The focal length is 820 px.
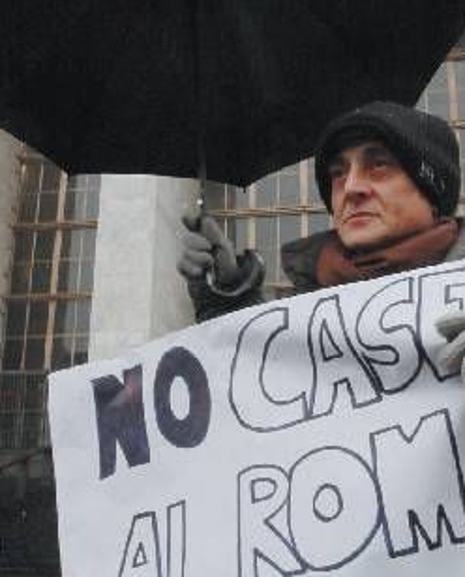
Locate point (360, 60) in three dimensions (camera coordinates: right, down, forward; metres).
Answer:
(0.41, -0.72, 2.62)

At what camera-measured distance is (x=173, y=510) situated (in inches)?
65.6

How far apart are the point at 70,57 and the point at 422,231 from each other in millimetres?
1415

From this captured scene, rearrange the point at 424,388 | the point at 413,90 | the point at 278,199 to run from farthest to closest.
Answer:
the point at 278,199
the point at 413,90
the point at 424,388

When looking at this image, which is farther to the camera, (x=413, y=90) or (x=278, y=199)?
(x=278, y=199)

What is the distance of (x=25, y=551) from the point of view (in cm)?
1158

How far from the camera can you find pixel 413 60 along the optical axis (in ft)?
8.70

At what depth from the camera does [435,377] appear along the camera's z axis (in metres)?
1.48

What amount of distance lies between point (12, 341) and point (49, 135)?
19.6 meters

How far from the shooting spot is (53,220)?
871 inches

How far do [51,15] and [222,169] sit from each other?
26.7 inches

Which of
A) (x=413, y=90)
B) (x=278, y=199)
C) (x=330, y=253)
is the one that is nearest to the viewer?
(x=330, y=253)

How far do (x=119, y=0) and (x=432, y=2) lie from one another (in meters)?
0.96

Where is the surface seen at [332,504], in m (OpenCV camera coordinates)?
(0.18, 0.40, 1.49)

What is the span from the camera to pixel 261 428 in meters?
1.64

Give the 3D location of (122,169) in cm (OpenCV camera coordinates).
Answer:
(-35, -38, 270)

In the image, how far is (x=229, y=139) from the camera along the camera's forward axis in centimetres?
268

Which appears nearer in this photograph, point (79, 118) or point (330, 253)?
point (330, 253)

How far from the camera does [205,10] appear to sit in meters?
2.51

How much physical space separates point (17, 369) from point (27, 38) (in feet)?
63.7

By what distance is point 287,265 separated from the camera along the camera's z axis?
189 cm

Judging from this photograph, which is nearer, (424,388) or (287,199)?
(424,388)

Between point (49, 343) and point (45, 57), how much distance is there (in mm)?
19118
